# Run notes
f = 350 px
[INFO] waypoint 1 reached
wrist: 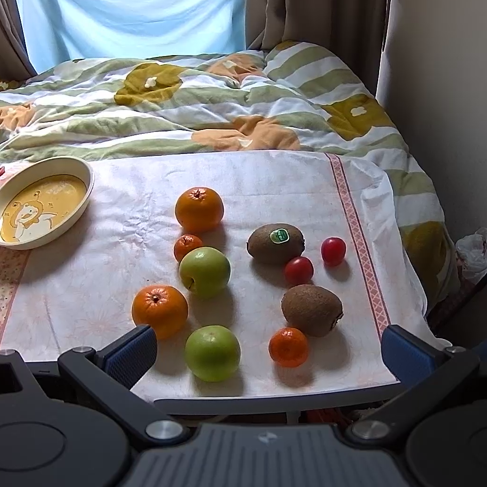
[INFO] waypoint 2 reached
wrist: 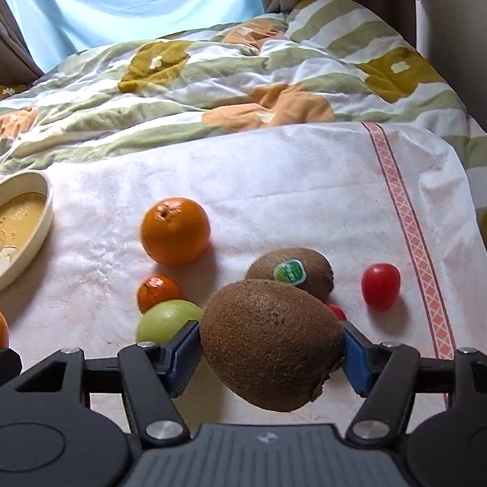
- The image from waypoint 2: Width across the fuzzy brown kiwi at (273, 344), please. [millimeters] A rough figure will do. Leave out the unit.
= 51
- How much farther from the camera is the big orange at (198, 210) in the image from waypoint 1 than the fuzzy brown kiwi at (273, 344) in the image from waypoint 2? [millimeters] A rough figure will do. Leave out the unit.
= 311
